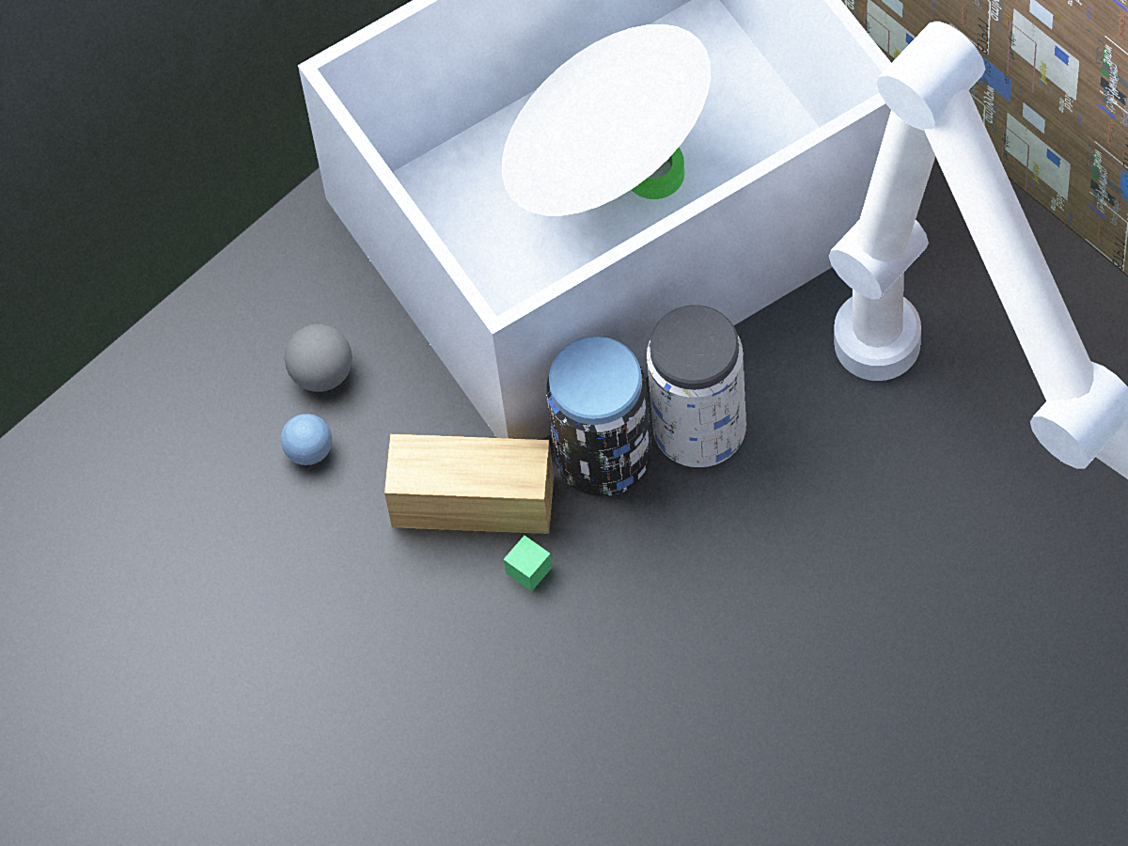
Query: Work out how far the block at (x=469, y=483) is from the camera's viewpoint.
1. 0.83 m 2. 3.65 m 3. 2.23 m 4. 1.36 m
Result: 2. 3.65 m
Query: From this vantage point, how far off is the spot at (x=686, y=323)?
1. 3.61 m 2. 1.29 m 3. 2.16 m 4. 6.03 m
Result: 1. 3.61 m
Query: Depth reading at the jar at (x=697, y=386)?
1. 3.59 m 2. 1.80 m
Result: 1. 3.59 m
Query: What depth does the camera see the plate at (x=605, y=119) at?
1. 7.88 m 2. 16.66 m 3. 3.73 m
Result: 3. 3.73 m
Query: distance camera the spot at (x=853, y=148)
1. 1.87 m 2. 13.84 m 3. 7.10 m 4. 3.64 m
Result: 4. 3.64 m
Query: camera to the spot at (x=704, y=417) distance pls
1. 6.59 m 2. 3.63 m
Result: 2. 3.63 m
